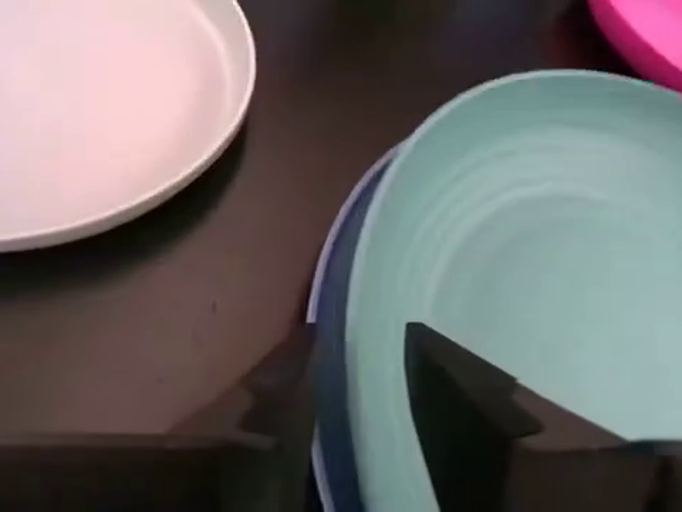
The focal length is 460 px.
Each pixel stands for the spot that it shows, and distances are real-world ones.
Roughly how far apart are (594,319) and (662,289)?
0.112ft

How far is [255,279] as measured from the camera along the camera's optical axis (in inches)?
6.64

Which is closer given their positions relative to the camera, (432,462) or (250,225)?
(432,462)

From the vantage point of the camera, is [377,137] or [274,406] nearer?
[274,406]

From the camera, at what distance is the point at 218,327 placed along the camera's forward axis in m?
0.16

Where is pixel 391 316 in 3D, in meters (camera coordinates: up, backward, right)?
(-0.018, -0.137, 0.015)

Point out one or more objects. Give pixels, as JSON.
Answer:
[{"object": "light-blue plate", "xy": [330, 270]}]

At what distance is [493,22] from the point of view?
12.07 inches

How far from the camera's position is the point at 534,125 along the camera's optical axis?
17.7cm

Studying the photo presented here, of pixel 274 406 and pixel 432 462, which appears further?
pixel 432 462

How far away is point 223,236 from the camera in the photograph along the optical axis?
0.17 meters

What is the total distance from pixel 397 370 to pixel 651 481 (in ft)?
0.32

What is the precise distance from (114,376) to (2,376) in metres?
0.03

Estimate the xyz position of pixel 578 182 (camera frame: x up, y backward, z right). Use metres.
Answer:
(0.029, -0.185, 0.093)

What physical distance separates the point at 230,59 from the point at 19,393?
15.7 centimetres

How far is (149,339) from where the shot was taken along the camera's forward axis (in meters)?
0.15

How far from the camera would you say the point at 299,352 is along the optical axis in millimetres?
86

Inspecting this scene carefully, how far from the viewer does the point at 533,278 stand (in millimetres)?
164
